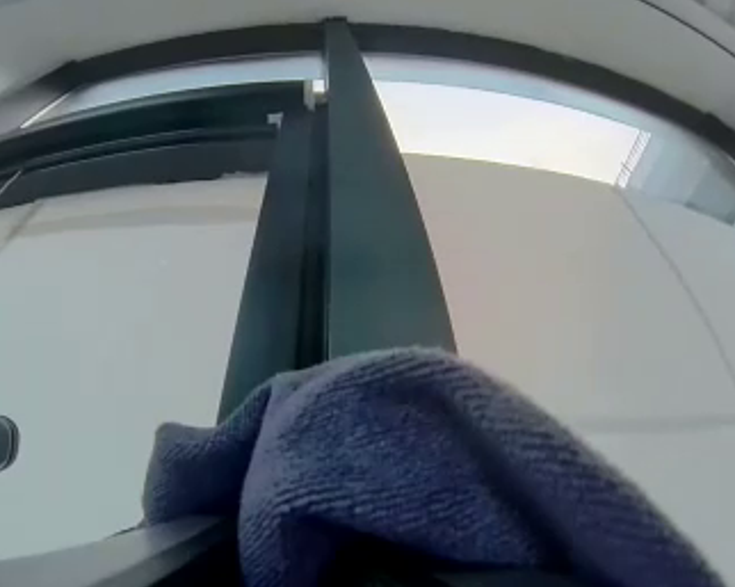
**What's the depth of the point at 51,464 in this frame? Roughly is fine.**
6 inches.

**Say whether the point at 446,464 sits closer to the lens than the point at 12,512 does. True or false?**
True.

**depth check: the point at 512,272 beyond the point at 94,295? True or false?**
True.

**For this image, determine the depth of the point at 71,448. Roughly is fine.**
7 inches.

